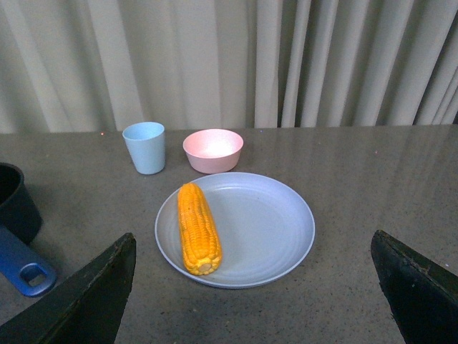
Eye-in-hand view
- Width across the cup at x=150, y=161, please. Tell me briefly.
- 2.5 in, roughly.
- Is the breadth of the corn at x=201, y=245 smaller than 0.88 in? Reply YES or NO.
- NO.
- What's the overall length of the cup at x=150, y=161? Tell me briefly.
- Roughly 4.0 in.
